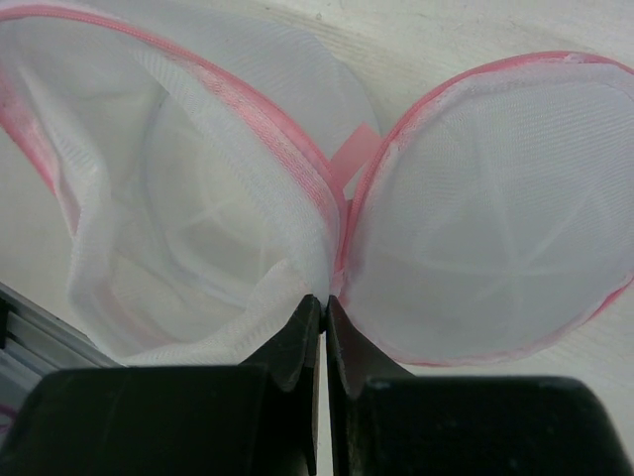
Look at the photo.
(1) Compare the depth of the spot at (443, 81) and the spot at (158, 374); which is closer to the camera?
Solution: spot at (158, 374)
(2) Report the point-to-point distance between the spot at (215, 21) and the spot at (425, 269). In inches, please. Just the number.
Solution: 7.3
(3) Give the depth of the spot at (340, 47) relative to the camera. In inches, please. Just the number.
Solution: 8.4
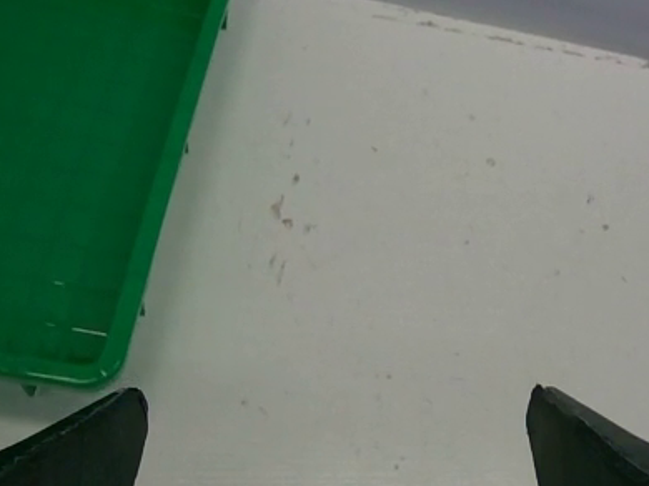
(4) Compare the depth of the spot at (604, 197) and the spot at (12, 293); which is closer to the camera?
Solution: spot at (12, 293)
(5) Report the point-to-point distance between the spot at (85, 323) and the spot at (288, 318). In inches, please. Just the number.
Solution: 4.8
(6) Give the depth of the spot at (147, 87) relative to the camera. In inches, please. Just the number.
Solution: 19.5
